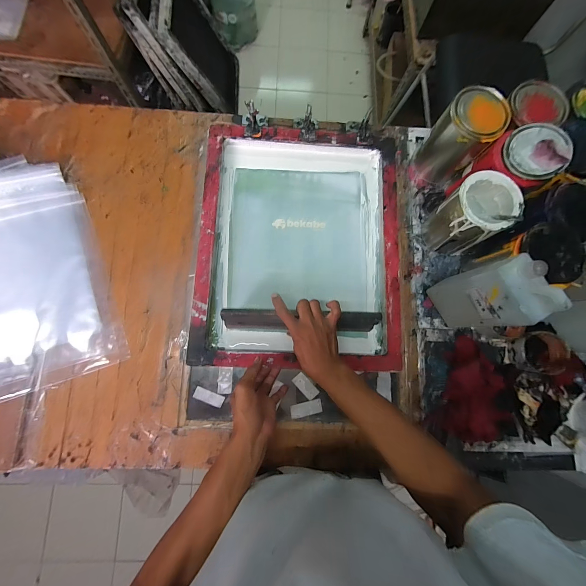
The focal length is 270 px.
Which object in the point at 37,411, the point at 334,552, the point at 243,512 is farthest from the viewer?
the point at 37,411

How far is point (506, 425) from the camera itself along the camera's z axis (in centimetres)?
52.9

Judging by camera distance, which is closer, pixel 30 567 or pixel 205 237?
pixel 205 237

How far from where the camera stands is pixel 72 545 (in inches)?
41.71

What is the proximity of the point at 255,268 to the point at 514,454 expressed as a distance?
2.116 ft

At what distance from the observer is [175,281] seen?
0.550 meters

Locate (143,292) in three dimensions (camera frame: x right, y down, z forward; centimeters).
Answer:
(-30.4, -0.1, 54.3)

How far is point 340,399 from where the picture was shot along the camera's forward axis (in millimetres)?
417

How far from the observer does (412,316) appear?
563mm

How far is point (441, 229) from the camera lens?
22.43 inches

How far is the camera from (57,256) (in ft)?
1.738

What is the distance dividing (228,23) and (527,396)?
1932mm

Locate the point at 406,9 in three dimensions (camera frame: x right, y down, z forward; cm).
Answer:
(44.4, -110.4, 103.7)

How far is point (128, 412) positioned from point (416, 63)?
1394 mm

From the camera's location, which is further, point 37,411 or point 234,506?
point 37,411

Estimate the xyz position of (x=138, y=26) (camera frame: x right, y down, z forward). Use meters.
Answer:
(-0.581, -1.004, 1.002)

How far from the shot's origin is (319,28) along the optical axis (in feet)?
4.929

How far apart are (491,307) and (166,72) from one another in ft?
5.063

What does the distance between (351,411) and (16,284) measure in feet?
2.173

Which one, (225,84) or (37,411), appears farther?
(225,84)

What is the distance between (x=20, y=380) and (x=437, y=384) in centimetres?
79.8

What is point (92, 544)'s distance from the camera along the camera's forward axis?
106.7cm

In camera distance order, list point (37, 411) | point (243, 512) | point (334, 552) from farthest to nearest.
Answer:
point (37, 411), point (243, 512), point (334, 552)
